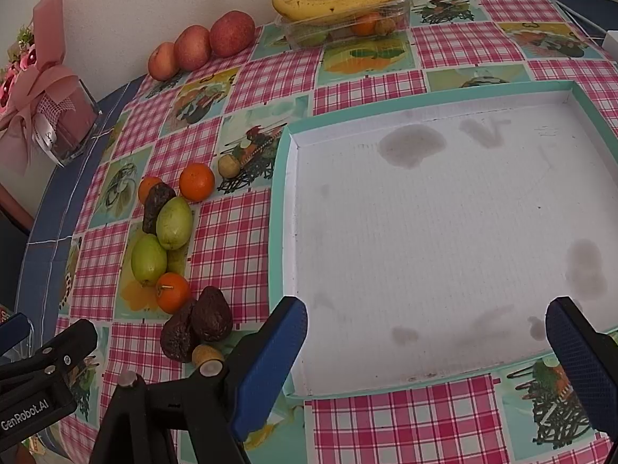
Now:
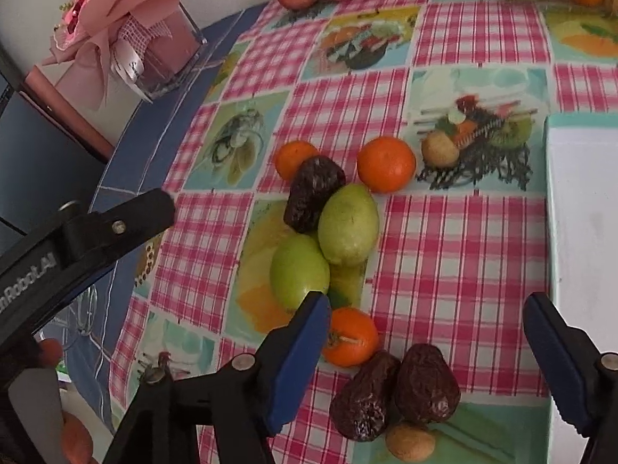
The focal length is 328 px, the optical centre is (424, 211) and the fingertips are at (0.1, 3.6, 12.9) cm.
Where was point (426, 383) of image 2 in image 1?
[204, 307]
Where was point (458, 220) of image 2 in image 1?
[238, 210]
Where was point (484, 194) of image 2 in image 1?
[253, 190]
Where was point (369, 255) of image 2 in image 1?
[188, 241]
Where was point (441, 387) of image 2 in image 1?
[212, 308]
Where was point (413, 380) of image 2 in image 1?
[199, 307]
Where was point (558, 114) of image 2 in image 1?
[292, 123]
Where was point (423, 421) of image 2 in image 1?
[208, 336]
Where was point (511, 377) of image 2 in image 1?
[266, 306]
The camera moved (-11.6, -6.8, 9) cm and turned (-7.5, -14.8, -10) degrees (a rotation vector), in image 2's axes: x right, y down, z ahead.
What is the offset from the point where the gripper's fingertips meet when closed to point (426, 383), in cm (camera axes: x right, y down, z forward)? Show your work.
Same point in image 1: (204, 307)
Lens distortion: noticeable, but triangulation still works here
Without the rotation = (204, 307) rotated by (7.5, 14.8, 10) degrees = (306, 226)
Parallax in y = 226 - 383 = -157 px
Pixels from centre = 226 - 211 = 15 px
Depth = (focal length × move down - pixels from centre × move ahead) / parallax = (328 × (-6.8) - 15 × 9) / (-157) = (-2230.4 - 135) / (-157) = -2365.4 / (-157) = 15.1 cm
Right of the camera ≈ 0.1 cm
Down from the camera ≈ 8.8 cm
Offset = (right, down, depth) - fingertips = (0.1, 8.8, 15.1) - (0.1, 3.6, 12.9) = (0.0, 5.2, 2.2) cm
Between the fingers? no
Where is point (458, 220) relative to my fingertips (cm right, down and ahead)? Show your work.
Same point in image 1: (238, 210)
Lens distortion: too large to triangulate
Depth by eye ≈ 21.0 cm
Right of the camera = (x - centre x) × depth / focal length = (458 - 424) × 21.0 / 328 = 2.2 cm
Down from the camera = (y - centre y) × depth / focal length = (220 - 211) × 21.0 / 328 = 0.6 cm
Offset = (right, down, depth) - fingertips = (2.2, 0.6, 21.0) - (0.1, 3.6, 12.9) = (2.1, -3.0, 8.1) cm
Between the fingers? no
